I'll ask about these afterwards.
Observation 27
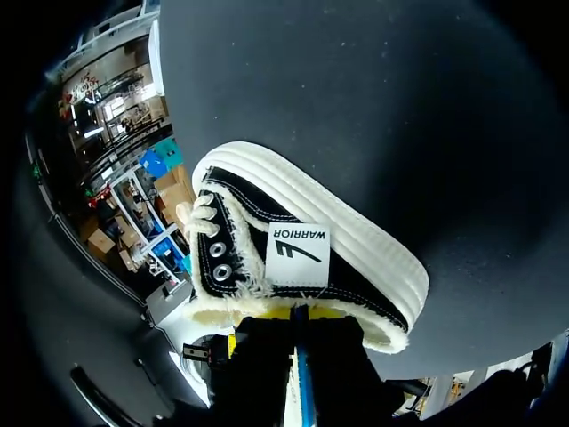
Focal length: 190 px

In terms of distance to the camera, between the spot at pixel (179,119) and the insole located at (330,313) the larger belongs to the spot at pixel (179,119).
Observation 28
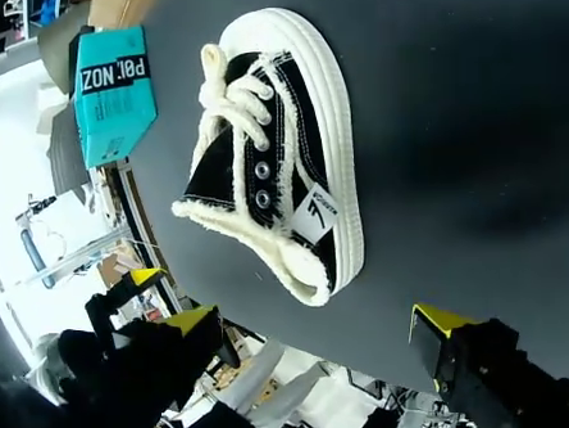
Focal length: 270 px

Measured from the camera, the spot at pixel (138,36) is 0.409 m away.
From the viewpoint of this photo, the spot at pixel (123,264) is 1.440 m away.
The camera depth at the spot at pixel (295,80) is 0.170 m.
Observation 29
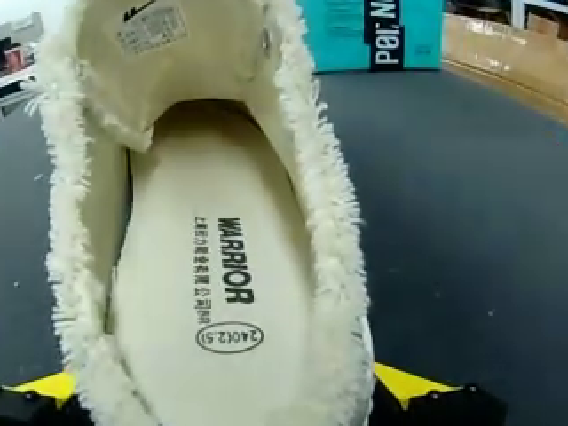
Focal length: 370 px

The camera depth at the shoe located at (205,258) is 0.110 m.
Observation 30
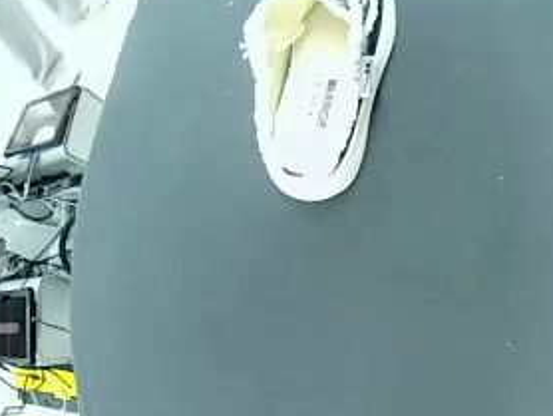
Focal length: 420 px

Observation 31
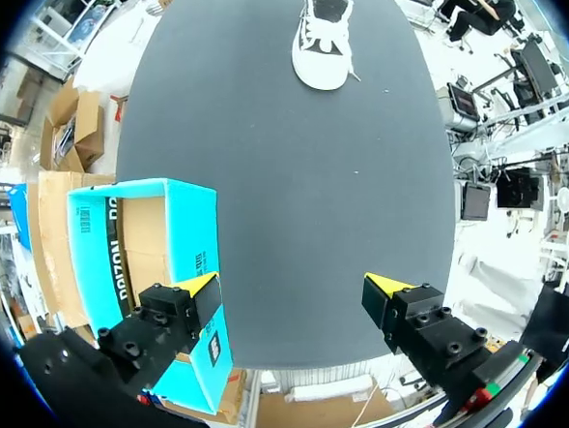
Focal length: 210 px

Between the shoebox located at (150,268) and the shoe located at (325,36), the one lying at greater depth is the shoebox.
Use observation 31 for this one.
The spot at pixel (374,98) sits 0.301 m from the camera.
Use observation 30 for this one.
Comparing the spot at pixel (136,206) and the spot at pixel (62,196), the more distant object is the spot at pixel (62,196).
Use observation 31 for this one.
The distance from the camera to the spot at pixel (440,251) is 0.317 m.
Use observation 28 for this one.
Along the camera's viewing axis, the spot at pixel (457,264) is 0.174 m out.
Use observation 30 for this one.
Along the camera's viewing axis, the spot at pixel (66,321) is 1.037 m out.
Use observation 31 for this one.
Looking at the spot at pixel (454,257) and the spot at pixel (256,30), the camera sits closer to the spot at pixel (256,30).
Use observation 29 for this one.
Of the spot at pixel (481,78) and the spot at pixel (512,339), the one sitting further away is the spot at pixel (481,78).
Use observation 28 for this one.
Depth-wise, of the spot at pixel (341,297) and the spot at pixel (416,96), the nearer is the spot at pixel (416,96).
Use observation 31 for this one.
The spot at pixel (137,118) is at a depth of 0.308 m.
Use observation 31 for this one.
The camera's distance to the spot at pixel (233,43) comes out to 0.296 m.
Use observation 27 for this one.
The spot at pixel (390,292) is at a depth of 0.092 m.
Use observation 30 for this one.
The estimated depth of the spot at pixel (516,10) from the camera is 0.357 m.
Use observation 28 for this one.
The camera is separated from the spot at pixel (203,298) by 0.650 m.
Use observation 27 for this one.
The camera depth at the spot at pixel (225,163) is 0.141 m.
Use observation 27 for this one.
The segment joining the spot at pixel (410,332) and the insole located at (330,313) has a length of 0.139 m.
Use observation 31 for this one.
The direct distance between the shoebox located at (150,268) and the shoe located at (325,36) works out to 0.504 m.
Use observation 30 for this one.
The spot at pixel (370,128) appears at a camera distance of 0.354 m.
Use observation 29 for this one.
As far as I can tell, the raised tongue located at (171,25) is 0.118 m from the camera.
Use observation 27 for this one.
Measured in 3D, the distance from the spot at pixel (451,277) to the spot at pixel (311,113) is 0.139 m.
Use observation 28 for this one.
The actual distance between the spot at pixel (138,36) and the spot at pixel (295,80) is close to 0.483 m.
